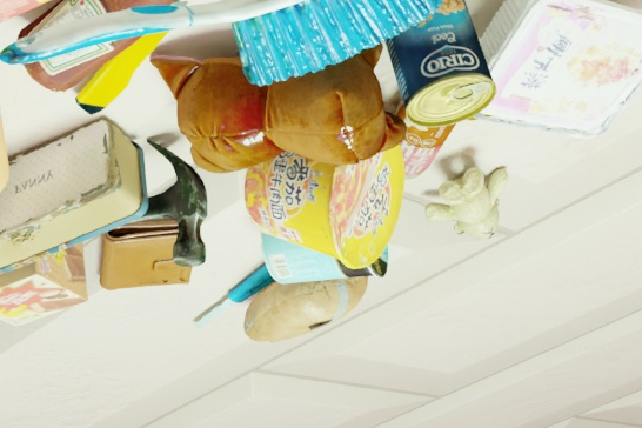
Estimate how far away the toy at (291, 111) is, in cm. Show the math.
Opposite edges: (180, 130), (402, 122)
True size parallel to the image plane ≈ 18.7 cm
Size in pixels = √((402 − 180)² + (130 − 122)²) = 222 px
Focal length ≈ 1080 px
Distance from the camera = focal length × true size / size in pixels = 1080 × 18.7 / 222 = 91.0 cm
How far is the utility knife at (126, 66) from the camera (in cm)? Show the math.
Opposite edges: (84, 109), (163, 30)
True size parallel to the image plane ≈ 9.3 cm
Size in pixels = √((163 − 84)² + (109 − 30)²) = 112 px
Distance from the camera = focal length × true size / size in pixels = 1080 × 9.3 / 112 = 89.7 cm
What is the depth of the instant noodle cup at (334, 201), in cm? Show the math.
Opposite edges: (245, 204), (402, 204)
True size parallel to the image plane ≈ 14.9 cm
Size in pixels = 402 − 245 = 157 px
Distance from the camera = focal length × true size / size in pixels = 1080 × 14.9 / 157 = 102.5 cm
